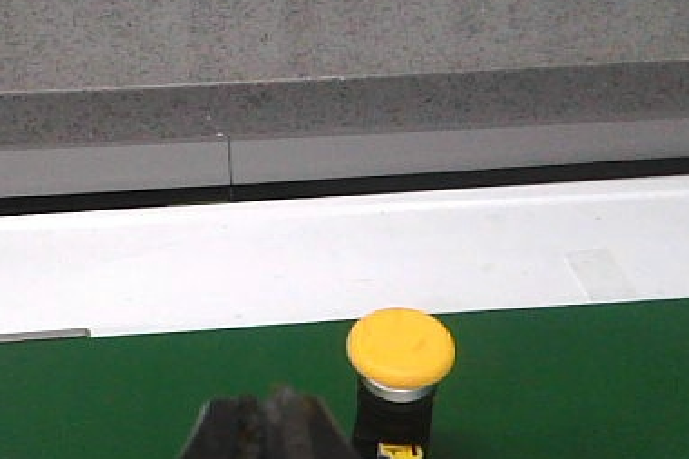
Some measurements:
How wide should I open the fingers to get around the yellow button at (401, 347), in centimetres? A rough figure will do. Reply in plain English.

The width across the yellow button at (401, 347) works out to 4 centimeters.

